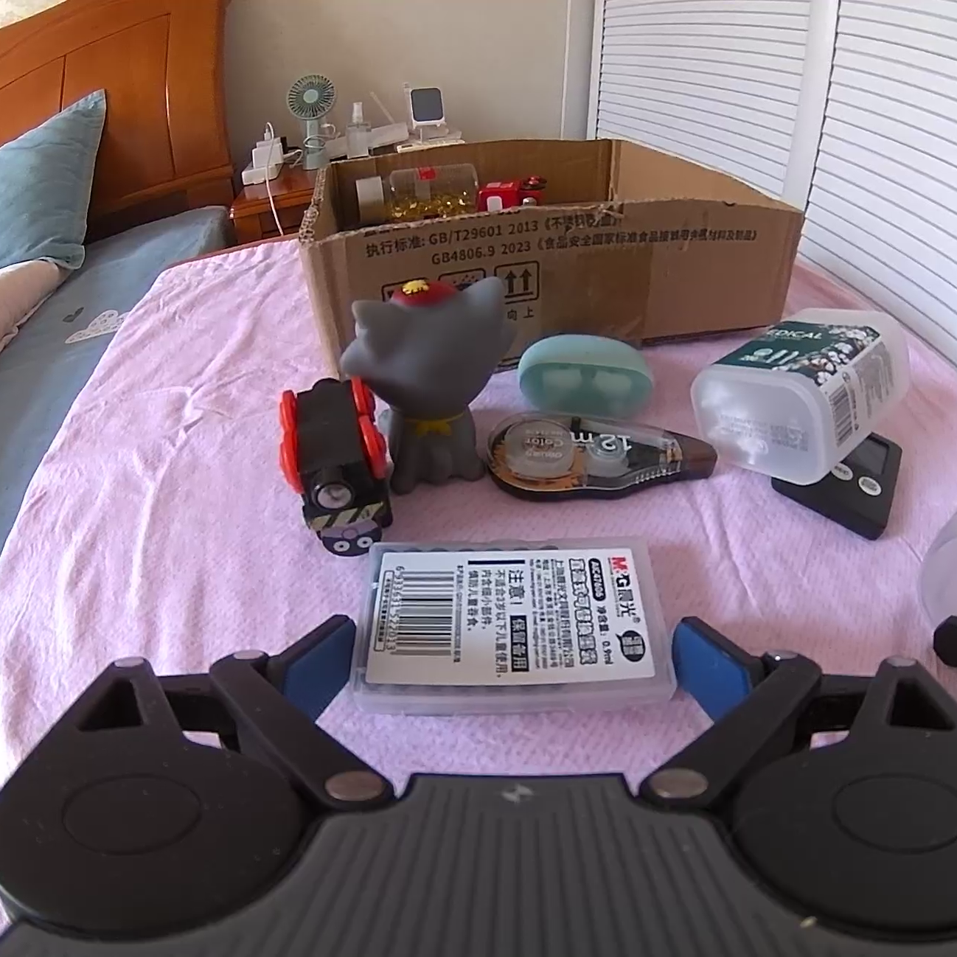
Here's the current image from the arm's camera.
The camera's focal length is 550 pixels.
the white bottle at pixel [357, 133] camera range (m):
0.900
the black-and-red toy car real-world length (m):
0.057
